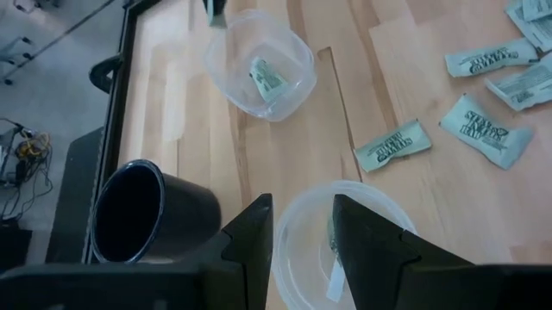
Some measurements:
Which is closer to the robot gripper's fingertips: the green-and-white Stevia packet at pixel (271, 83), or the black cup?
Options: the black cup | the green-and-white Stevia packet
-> the black cup
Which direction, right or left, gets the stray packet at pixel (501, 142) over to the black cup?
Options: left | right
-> left
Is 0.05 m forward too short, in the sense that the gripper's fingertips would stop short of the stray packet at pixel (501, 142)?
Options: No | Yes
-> Yes
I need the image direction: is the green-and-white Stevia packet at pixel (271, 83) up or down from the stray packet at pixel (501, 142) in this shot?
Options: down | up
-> up
